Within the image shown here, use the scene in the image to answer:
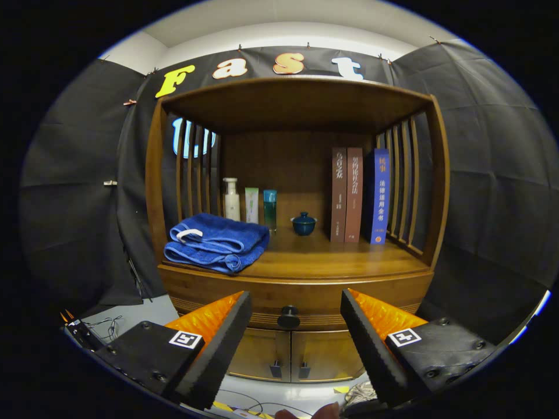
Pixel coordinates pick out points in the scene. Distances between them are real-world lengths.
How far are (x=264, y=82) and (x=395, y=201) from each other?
1.453 ft

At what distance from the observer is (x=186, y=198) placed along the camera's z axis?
0.444m

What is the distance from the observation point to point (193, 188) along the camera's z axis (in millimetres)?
470

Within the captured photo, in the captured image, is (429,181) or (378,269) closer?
(378,269)

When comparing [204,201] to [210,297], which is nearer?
[210,297]

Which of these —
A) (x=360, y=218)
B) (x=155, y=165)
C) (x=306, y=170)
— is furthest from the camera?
(x=306, y=170)

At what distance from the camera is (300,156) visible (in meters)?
0.603

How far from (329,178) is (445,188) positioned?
1.298 ft

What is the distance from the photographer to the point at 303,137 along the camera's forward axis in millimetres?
592

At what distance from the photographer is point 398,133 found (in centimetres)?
40.6

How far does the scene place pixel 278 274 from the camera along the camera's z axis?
0.302 m

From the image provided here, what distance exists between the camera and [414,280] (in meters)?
0.250

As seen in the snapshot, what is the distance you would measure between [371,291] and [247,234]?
257 mm

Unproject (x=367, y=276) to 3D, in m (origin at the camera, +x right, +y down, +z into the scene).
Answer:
(0.145, 0.127, 0.276)

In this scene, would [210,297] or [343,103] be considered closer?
[210,297]

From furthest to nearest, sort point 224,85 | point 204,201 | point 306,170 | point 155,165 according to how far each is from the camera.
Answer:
point 306,170, point 204,201, point 155,165, point 224,85

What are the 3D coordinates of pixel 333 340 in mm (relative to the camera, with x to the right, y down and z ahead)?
(106, 315, 295)

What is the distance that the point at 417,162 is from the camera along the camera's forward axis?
32.5 centimetres

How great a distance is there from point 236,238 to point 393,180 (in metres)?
0.427

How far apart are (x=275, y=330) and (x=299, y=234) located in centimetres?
30.6

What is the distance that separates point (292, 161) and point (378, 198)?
31.3 cm

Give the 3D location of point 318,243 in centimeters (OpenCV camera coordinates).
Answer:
(9.5, 9.6, 45.6)

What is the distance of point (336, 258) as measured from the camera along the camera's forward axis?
1.177ft
